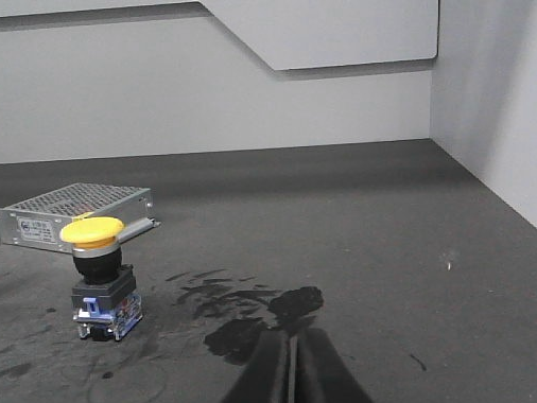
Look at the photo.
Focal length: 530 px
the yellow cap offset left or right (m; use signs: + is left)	0.12
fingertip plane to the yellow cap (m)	0.21
